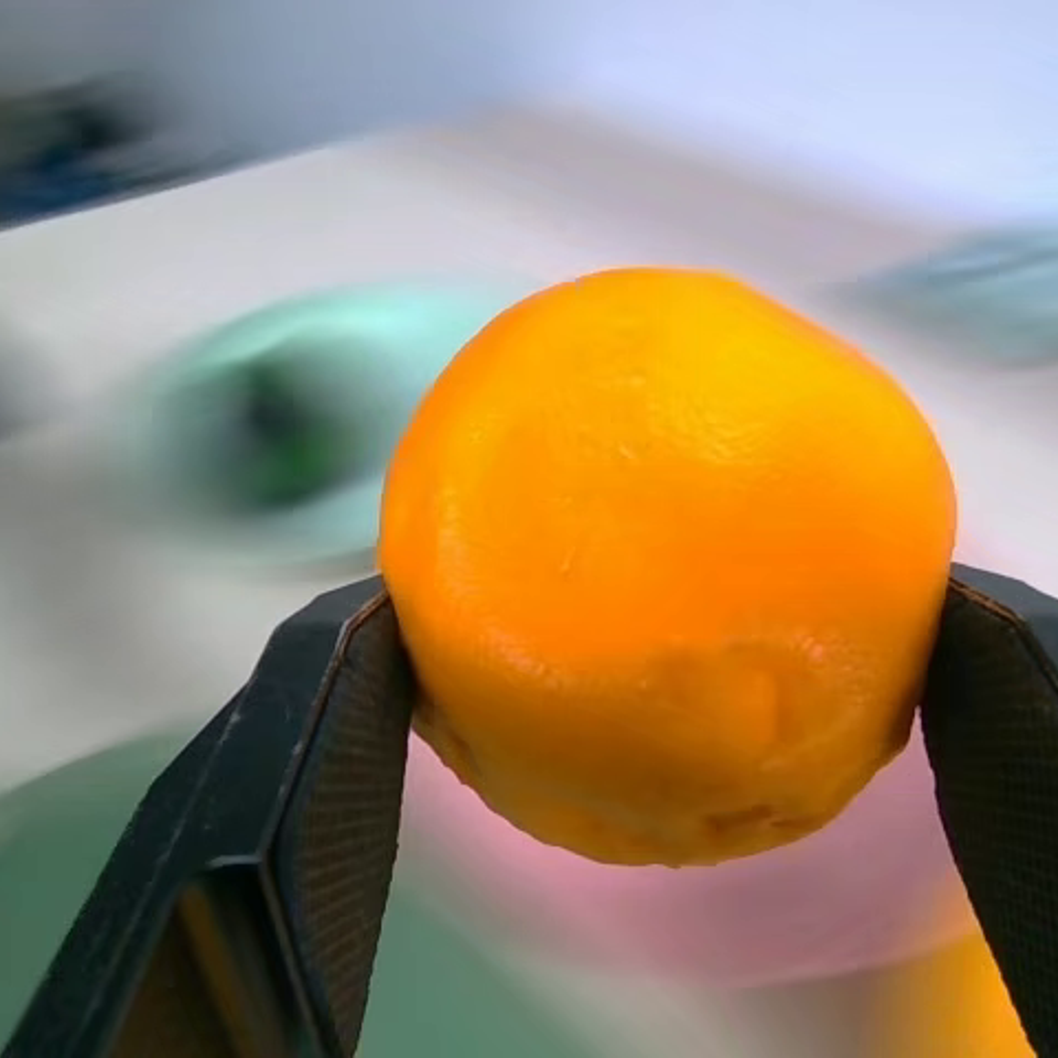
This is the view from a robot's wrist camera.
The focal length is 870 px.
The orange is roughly 5.5 centimetres across.
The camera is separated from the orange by 7.6 centimetres.
